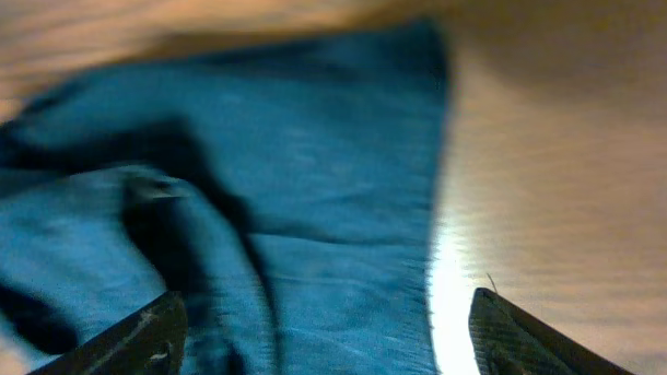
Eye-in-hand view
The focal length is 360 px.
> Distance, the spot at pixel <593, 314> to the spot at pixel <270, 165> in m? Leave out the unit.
0.18
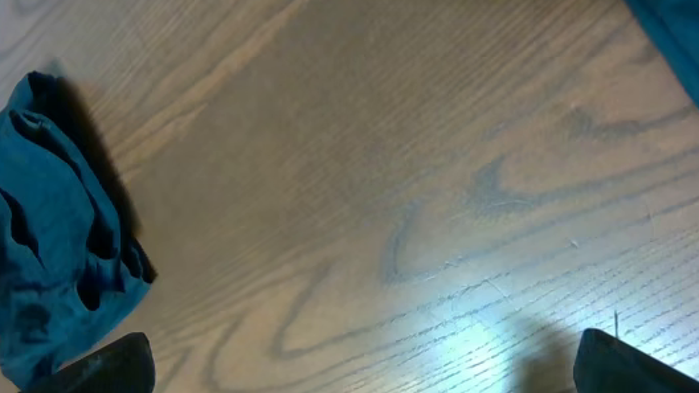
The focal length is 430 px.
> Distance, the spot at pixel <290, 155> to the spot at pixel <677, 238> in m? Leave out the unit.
0.28
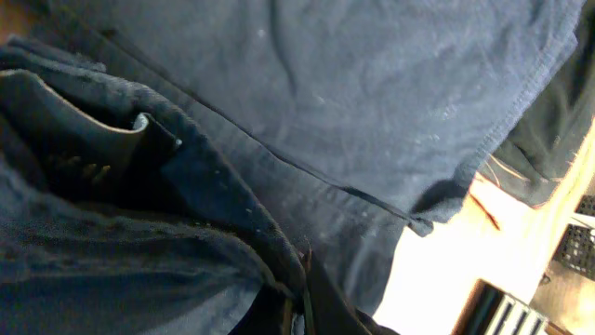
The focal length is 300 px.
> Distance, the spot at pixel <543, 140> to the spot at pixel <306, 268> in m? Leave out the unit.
0.25
